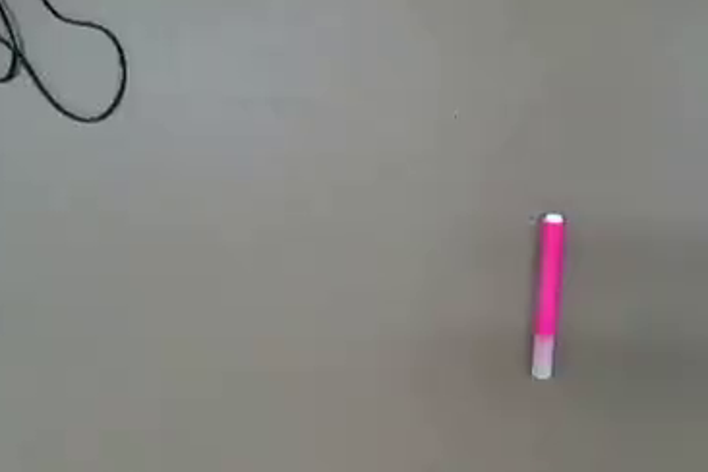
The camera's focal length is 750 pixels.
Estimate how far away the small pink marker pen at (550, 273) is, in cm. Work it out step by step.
Real size ≈ 13.2 cm
Edges: (543, 378), (554, 214)
Size in the image = √((554 − 543)² + (378 − 214)²) = 164 px
Depth = focal length × real size / size in the image = 750 × 13.2 / 164 = 60.4 cm
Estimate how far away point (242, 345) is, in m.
0.62
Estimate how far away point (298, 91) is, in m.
0.59
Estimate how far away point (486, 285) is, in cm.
60.4
